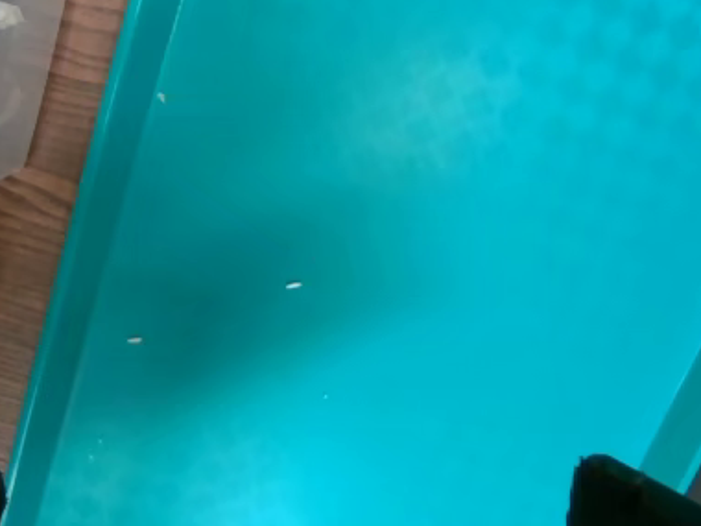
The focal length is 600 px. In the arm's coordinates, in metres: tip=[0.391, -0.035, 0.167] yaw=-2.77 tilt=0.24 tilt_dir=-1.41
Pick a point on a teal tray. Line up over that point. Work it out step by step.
Teal tray: pixel (504, 133)
Where the gripper would land: (264, 259)
Offset right in the picture ≈ 0.102 m
Offset up in the picture ≈ 0.055 m
Picture right, in the arm's axes = (cos(yaw), sin(yaw)) = (cos(-2.77), sin(-2.77)) = (-0.932, -0.363)
Picture up, in the arm's axes = (-sin(yaw), cos(yaw)) = (0.363, -0.932)
Move = offset right · picture right + offset up · picture up = 0.102 · (-0.932, -0.363) + 0.055 · (0.363, -0.932) = (-0.075, -0.088) m
Target = tip + move = (0.391, -0.035) + (-0.075, -0.088) = (0.316, -0.123) m
Distance to move = √((-0.075)² + (-0.088)²) = 0.116 m
Already lined up (within 0.02 m)? 0.116 ≥ 0.02, so no
